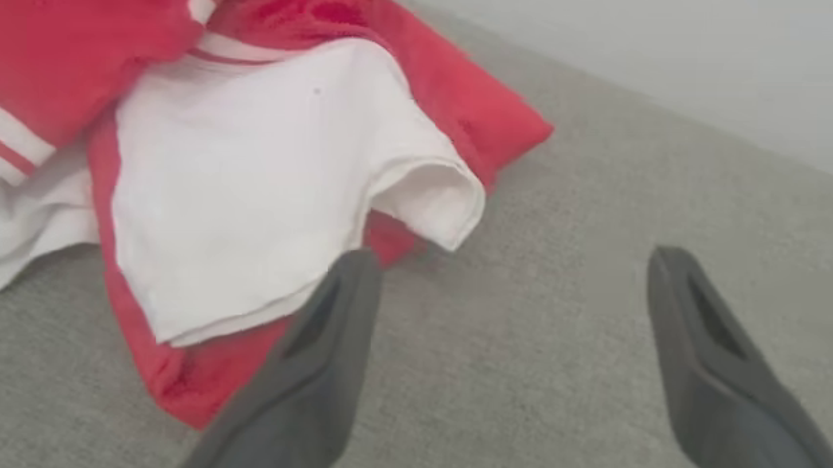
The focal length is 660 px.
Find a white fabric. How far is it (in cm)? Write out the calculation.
Pixel: (276, 148)
Edge pixels: (114, 233), (421, 113)
Size in pixels = √((421 − 114)² + (233 − 113)²) = 330 px
Actual size ≈ 9.7 cm
Distance = focal length × actual size / size in pixels = 660 × 9.7 / 330 = 19.4 cm
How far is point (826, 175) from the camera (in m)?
0.377
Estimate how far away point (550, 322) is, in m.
0.249
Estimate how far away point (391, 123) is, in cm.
18.9
